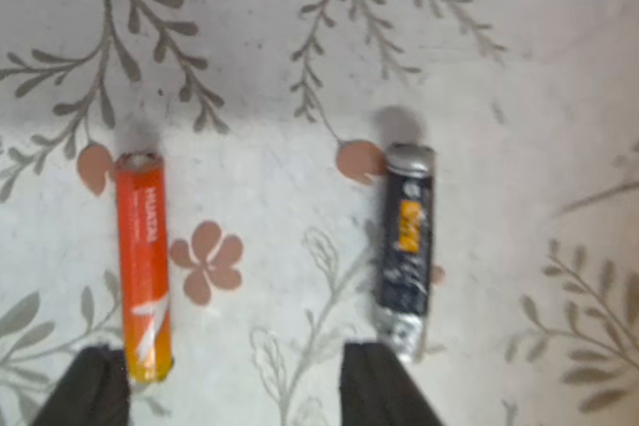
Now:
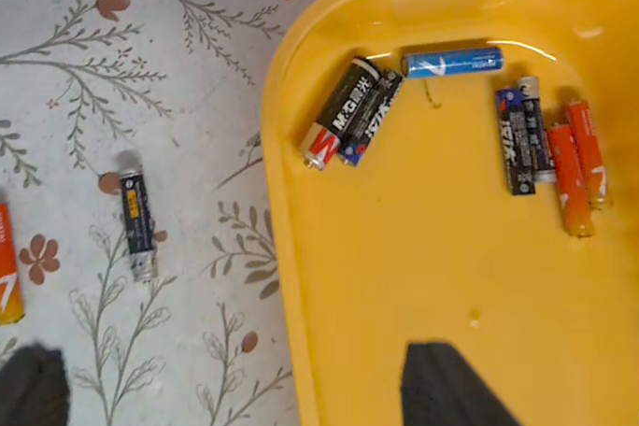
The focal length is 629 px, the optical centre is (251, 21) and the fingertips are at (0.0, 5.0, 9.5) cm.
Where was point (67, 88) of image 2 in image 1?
out of view
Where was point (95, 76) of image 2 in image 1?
out of view
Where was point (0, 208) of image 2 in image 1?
[151, 172]
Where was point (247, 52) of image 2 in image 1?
out of view
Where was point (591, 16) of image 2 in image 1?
out of view
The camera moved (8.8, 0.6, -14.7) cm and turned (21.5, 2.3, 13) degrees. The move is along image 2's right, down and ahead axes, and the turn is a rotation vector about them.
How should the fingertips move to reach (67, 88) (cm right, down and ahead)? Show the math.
Same point in image 1: out of view, so can't triangulate
Depth by eye: about 27.2 cm
Right of the camera: about -7.9 cm
Down from the camera: about 2.7 cm
Offset = (right, down, depth) - fingertips = (-7.9, 2.7, 27.2) - (0.0, 5.0, 9.5) = (-7.9, -2.3, 17.7) cm
Would closing now pinch that exact spot? no
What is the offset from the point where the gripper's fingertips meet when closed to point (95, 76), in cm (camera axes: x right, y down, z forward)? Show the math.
Same point in image 1: out of view, so can't triangulate
Depth by eye: about 27.4 cm
Right of the camera: about -6.8 cm
Down from the camera: about 2.2 cm
Offset = (right, down, depth) - fingertips = (-6.8, 2.2, 27.4) - (0.0, 5.0, 9.5) = (-6.8, -2.8, 17.9) cm
Would closing now pinch that exact spot? no
